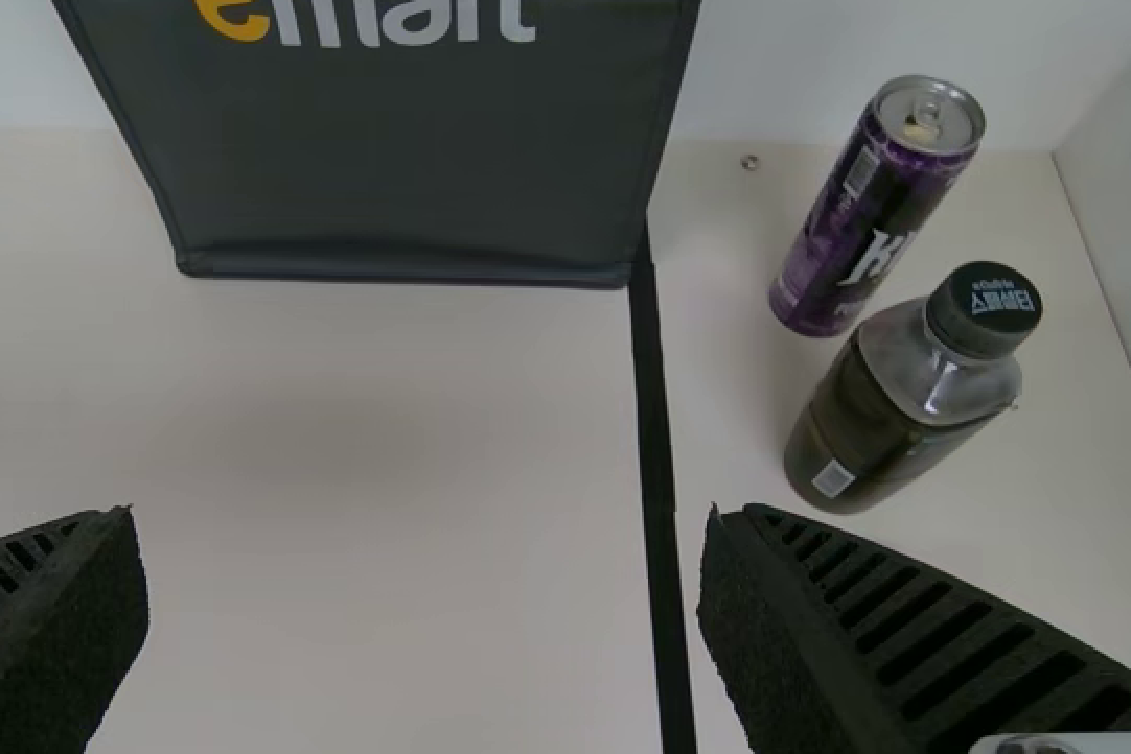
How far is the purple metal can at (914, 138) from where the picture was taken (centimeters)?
39.5 centimeters
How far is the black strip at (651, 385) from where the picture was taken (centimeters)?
50.6 centimeters
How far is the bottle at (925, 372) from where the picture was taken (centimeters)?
36.0 centimeters
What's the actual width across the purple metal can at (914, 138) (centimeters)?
5.5 centimeters
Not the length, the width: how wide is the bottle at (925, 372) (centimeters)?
7.1 centimeters
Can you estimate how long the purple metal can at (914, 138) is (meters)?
0.154 meters
